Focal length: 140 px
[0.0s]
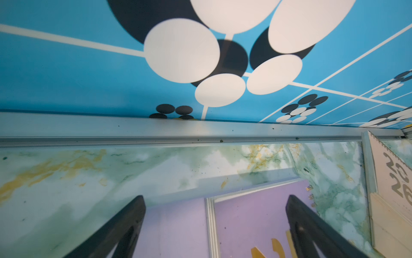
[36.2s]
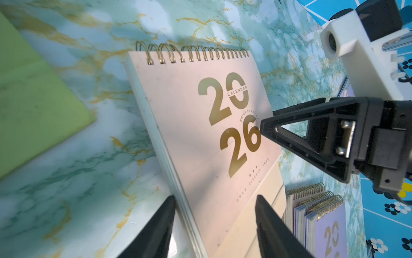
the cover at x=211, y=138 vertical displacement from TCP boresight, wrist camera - Up: 0.8 in
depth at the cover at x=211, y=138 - 4.8 in
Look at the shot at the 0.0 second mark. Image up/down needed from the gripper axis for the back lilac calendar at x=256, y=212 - Down
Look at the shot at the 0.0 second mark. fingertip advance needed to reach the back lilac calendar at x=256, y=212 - 1.5 in
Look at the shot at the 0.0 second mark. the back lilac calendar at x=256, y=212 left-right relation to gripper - Right
